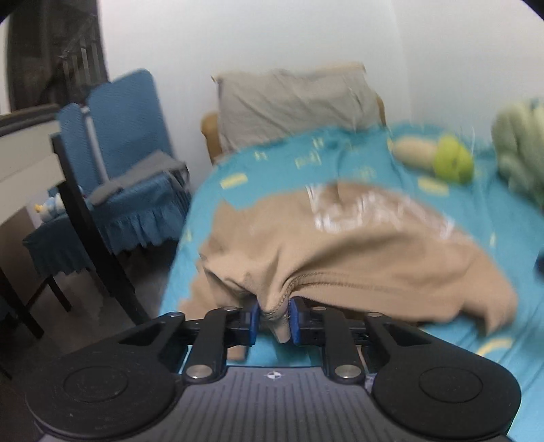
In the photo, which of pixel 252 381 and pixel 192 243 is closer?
pixel 252 381

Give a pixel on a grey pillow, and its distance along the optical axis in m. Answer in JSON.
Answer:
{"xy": [292, 101], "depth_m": 0.883}

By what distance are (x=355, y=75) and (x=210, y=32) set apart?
2.301 ft

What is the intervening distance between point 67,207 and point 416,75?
1602 millimetres

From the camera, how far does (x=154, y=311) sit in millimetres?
867

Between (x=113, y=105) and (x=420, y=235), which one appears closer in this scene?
(x=420, y=235)

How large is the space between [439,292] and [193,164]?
1.203 meters

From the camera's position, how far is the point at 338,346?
73 mm

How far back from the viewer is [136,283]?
1.041m

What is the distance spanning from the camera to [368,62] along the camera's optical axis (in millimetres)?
1012

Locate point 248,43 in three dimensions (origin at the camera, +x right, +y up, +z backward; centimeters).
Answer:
(-11.8, 90.0, -92.7)

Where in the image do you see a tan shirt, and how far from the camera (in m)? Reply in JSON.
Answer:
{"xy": [357, 258], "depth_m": 0.192}

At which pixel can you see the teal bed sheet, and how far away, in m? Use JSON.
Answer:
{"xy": [462, 334], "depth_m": 0.145}

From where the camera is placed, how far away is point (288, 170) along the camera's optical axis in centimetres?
61.0

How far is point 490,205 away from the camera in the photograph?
32.8cm

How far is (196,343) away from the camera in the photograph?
0.243 ft

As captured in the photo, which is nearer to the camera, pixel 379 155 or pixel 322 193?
pixel 322 193

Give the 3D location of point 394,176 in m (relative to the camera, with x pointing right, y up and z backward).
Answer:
(0.244, 0.122, -0.463)

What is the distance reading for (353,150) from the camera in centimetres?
66.2

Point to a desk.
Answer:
(20, 149)

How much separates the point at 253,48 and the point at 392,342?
1267 millimetres
